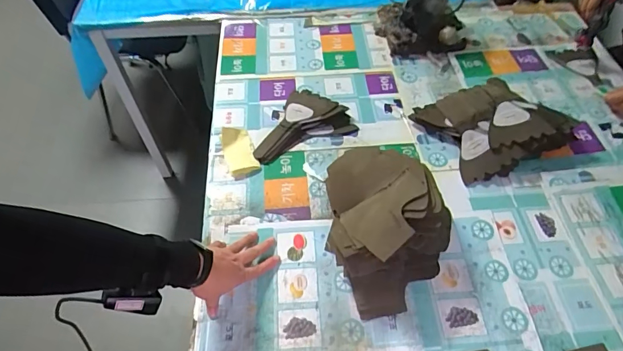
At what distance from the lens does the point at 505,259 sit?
28.33 inches

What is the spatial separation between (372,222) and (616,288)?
0.441m

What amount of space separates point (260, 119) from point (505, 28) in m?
0.782

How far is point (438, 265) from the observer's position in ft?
2.229

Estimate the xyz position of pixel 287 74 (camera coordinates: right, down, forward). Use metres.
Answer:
(-0.060, -0.253, 1.036)

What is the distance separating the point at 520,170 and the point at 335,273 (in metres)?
0.440

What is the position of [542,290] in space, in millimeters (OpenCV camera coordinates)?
(385, 191, 685)

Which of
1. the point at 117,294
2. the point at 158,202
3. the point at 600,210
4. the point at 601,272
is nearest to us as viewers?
the point at 117,294

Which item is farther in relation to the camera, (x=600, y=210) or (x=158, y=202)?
(x=158, y=202)

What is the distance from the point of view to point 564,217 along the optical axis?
2.572 ft

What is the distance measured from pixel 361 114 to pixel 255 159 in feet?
0.872

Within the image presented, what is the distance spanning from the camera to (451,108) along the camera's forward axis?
91.7cm

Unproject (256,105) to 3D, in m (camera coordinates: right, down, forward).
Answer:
(-0.127, -0.163, 0.953)

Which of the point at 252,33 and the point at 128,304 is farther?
the point at 252,33

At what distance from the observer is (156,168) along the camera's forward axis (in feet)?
5.950

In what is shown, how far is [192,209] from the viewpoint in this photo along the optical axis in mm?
1748

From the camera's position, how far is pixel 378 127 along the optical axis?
92.2 centimetres

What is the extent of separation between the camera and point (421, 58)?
3.521ft

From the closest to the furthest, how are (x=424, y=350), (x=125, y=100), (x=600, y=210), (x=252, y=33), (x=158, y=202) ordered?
(x=424, y=350)
(x=600, y=210)
(x=252, y=33)
(x=125, y=100)
(x=158, y=202)

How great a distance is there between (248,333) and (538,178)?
0.630 m

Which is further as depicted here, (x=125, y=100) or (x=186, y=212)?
(x=186, y=212)

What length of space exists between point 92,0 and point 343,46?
835 mm

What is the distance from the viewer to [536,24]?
1.170 meters
